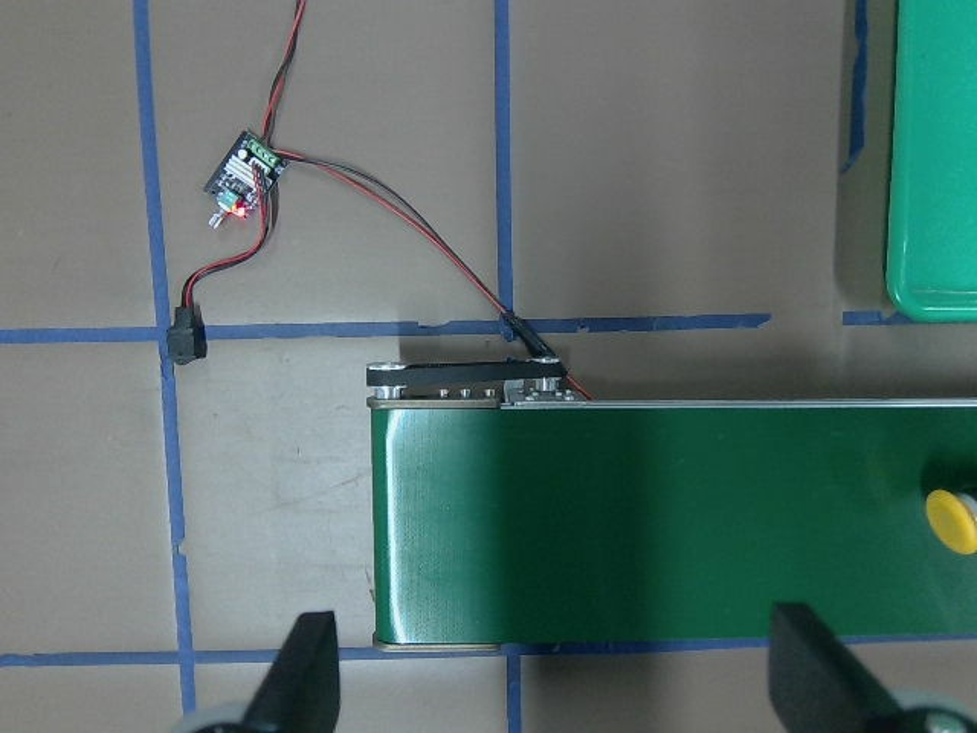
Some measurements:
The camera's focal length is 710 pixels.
How much lateral travel brings the tool tip in line with the yellow button at (951, 518) in inches? Digits only. Use signs: + is left.
-10.1
Still short of the yellow button at (951, 518) after the jaws advance 4 in straight ahead?
yes
